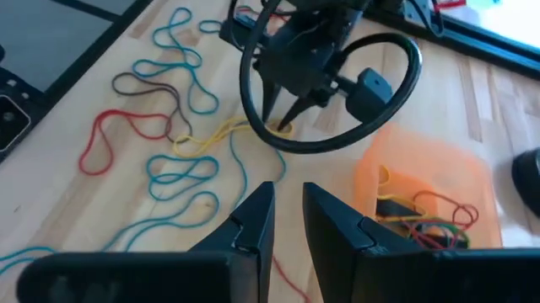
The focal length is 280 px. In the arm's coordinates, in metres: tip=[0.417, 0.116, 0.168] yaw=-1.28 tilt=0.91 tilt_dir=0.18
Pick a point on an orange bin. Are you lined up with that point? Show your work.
Orange bin: pixel (430, 167)
Going straight down, the gripper lands at: (254, 266)
Gap right in the picture ≈ 0.210 m
Gap up in the picture ≈ 0.113 m
Picture right, in the arm's axes = (cos(yaw), sin(yaw)) = (cos(-1.28), sin(-1.28)) = (0.287, -0.958)
Picture up, in the arm's axes = (-sin(yaw), cos(yaw)) = (0.958, 0.287)
Move = gap right · picture right + gap up · picture up = 0.210 · (0.287, -0.958) + 0.113 · (0.958, 0.287) = (0.169, -0.169) m
New position = tip + move = (0.417, 0.116) + (0.169, -0.169) = (0.586, -0.053) m
Length of the move = √(0.169² + (-0.169)²) = 0.239 m
Lined up (within 0.02 m)? 0.239 ≥ 0.02, so no
